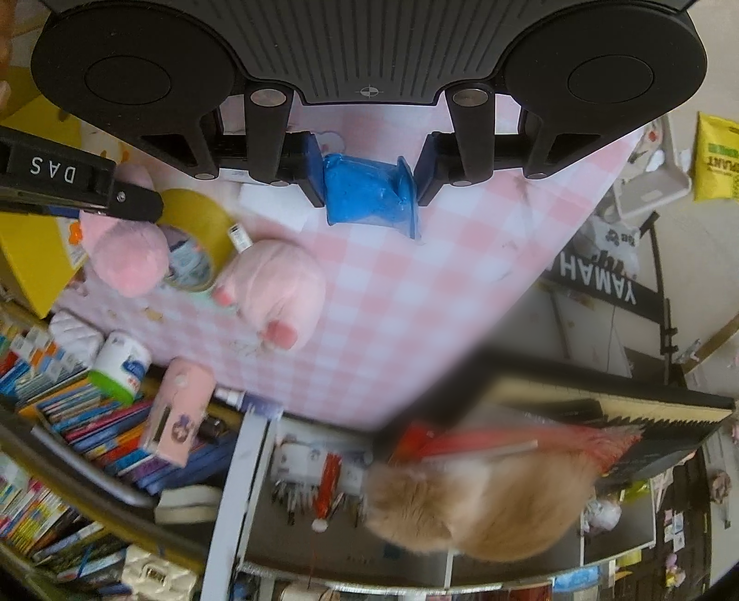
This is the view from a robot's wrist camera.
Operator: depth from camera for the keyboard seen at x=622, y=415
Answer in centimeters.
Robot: Looks like 44.9 cm.
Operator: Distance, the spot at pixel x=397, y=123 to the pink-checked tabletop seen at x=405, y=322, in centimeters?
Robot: Around 20.5 cm.
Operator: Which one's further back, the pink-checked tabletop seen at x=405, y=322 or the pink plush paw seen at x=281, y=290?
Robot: The pink-checked tabletop is more distant.
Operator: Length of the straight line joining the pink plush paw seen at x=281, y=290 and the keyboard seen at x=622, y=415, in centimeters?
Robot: That's roughly 59.4 cm.
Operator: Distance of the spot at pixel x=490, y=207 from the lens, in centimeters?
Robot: It's about 23.8 cm away.
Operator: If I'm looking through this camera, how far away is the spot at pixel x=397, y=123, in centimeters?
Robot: Roughly 20.3 cm from the viewpoint.
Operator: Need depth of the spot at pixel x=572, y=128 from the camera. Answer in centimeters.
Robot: 6.4 cm from the camera.
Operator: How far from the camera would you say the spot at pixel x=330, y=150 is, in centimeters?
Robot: 22.3 cm from the camera.
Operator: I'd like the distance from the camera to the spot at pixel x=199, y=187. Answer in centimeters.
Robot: Roughly 25.7 cm from the viewpoint.
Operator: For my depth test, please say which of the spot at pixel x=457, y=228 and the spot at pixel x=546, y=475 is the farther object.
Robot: That's the spot at pixel x=546, y=475.
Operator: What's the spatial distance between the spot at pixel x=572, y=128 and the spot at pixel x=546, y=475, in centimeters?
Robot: Roughly 53.0 cm in a straight line.
